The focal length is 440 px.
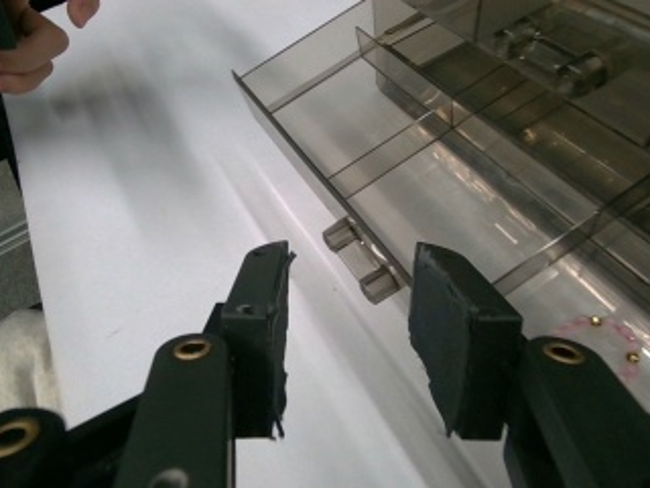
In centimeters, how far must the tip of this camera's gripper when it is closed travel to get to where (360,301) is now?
8.7

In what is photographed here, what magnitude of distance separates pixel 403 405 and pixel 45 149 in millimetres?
290

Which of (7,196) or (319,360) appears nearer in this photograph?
(319,360)

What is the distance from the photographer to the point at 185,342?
0.069 m

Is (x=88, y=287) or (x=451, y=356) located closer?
(x=451, y=356)

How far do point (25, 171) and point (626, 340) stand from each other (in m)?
0.350

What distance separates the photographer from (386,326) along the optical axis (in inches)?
7.42

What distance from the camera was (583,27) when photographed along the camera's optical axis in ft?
0.440

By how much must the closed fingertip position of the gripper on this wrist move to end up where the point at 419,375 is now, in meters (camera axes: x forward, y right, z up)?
(0.063, 0.033, -0.043)

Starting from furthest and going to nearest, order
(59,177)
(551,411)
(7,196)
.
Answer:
(7,196) > (59,177) > (551,411)

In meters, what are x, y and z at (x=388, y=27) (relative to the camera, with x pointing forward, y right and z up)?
(0.224, 0.032, 0.110)

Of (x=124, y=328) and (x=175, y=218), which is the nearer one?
(x=124, y=328)

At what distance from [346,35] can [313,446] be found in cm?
19.4

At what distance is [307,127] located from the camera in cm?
26.4

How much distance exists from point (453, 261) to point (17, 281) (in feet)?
4.439

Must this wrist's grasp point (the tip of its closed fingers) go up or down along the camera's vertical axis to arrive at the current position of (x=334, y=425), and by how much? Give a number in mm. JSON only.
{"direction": "down", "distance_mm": 62}

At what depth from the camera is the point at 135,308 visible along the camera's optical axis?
0.215m

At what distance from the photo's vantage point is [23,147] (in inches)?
12.01

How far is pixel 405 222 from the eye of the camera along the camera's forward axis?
0.707ft

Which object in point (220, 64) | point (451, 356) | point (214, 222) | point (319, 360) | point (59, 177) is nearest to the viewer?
point (451, 356)

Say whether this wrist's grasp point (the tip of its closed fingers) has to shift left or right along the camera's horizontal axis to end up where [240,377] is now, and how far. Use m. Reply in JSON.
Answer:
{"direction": "left", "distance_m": 0.018}

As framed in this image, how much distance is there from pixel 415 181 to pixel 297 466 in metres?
0.143

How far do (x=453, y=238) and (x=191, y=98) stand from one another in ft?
0.666

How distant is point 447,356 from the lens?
82 mm

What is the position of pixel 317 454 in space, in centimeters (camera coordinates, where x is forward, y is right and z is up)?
(16.6, -0.3, -7.9)

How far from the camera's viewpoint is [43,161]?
0.958 ft

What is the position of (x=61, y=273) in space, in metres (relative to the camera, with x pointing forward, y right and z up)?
(0.235, -0.145, -0.016)
